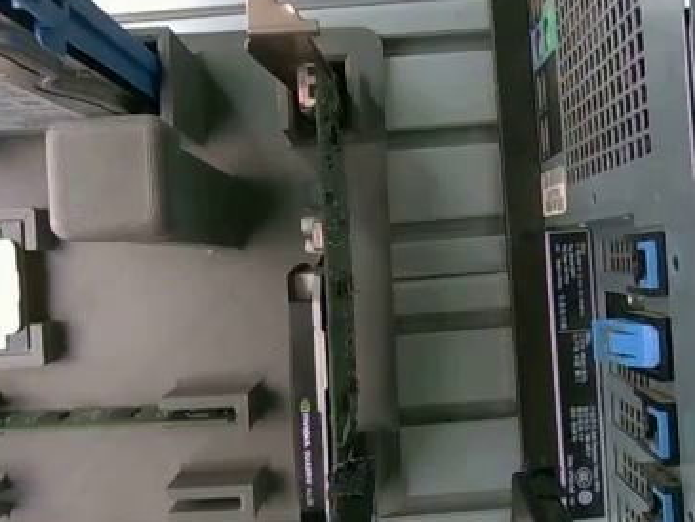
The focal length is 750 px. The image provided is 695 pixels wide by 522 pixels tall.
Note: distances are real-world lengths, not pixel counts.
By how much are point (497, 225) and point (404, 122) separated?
0.196ft

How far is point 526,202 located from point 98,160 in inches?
6.99

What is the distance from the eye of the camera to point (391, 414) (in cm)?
31.8

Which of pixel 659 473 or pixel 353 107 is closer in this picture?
pixel 659 473

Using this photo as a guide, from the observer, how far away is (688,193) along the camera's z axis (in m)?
0.156

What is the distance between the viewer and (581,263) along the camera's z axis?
30.0 centimetres

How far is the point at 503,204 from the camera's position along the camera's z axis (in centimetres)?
30.6

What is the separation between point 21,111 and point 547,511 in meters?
0.225

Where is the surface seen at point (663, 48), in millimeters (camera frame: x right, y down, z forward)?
(71, -48, 164)

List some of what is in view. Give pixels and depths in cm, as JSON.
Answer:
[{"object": "tray", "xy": [120, 180], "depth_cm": 18.2}, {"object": "gpu", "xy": [337, 286], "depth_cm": 25.7}]

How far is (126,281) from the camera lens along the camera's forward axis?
32.5 centimetres

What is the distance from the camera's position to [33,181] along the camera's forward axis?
0.326 meters

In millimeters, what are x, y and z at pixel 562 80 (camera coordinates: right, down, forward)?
(75, -63, 257)

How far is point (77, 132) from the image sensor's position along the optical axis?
18.3 cm

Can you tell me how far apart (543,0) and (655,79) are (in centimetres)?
12.0

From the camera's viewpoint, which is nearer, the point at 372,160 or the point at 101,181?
the point at 101,181

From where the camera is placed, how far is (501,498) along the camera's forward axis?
31.9cm

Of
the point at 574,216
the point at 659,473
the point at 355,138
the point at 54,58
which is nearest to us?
the point at 659,473
